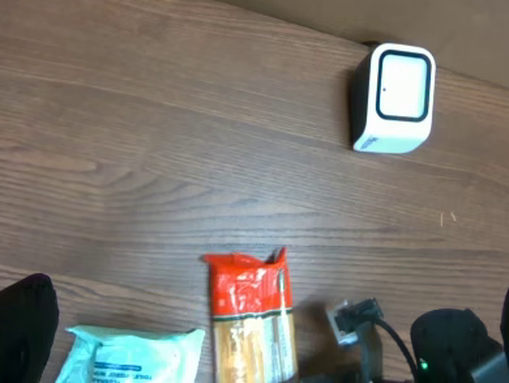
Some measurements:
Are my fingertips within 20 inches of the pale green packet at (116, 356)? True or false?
true
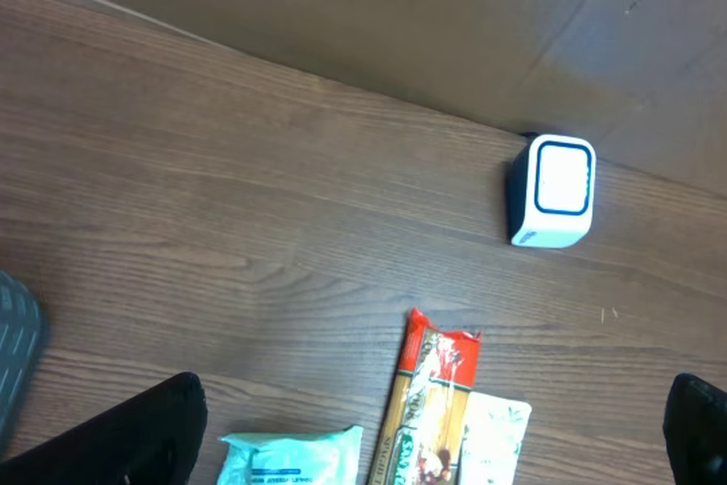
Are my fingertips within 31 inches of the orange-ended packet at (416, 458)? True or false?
true
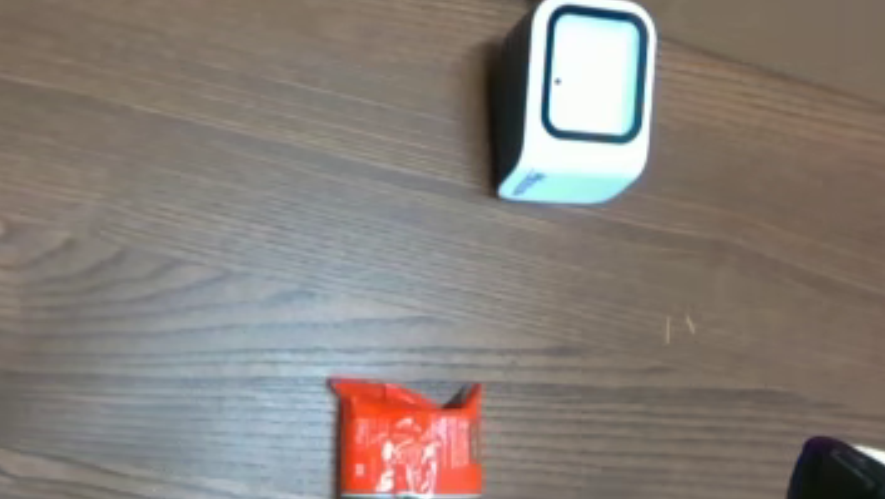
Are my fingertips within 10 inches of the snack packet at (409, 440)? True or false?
false
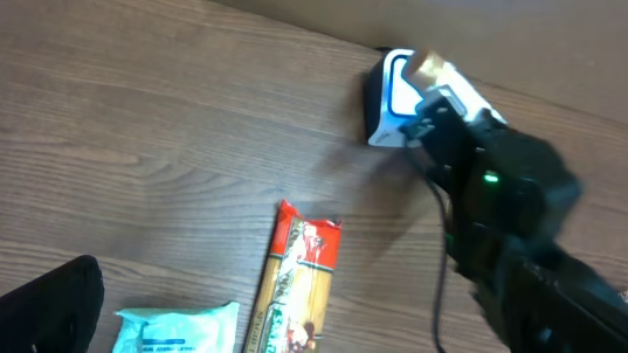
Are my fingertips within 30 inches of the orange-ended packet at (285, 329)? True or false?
true
